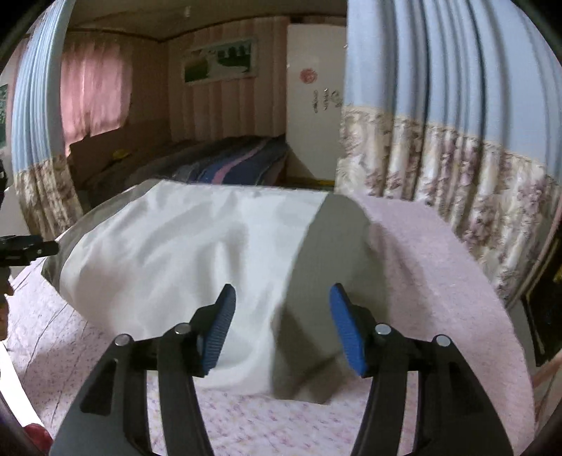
Looking through the camera, pixel [420, 200] is about 0.54 meters away.
Along the camera's viewing axis, pixel [172, 202] is 0.36 meters out.
The camera's distance to pixel [218, 138] comes out to 3.16 meters.
